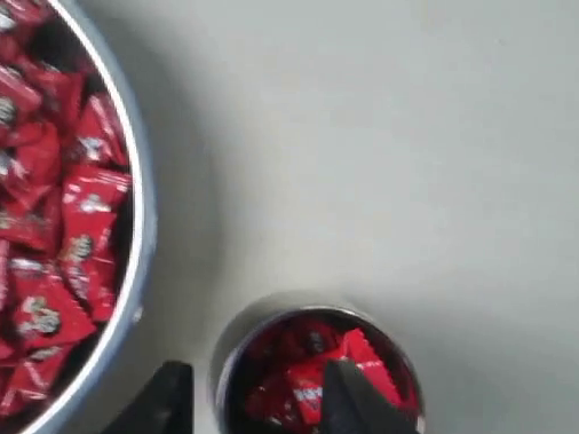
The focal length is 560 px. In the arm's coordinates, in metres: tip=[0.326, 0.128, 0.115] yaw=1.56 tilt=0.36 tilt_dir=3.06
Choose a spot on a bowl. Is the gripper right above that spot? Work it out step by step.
Bowl: pixel (73, 33)
Going straight down, the gripper lands at: (250, 348)
Gap right in the picture: about -0.068 m
Gap up in the picture: about 0.114 m
Picture right, in the arm's axes = (cos(yaw), sin(yaw)) = (cos(1.56), sin(1.56)) = (0.011, 1.000)
Picture up, in the arm's axes = (-sin(yaw), cos(yaw)) = (-1.000, 0.011)
Move = gap right * picture right + gap up * picture up = -0.068 * (0.011, 1.000) + 0.114 * (-1.000, 0.011) = (-0.115, -0.067) m
New position = tip + move = (0.326, 0.128) + (-0.115, -0.067) = (0.211, 0.061) m
Distance to move = sqrt((-0.115)^2 + (-0.067)^2) = 0.133 m
Lined up (within 0.02 m)? 0.133 >= 0.02, so no
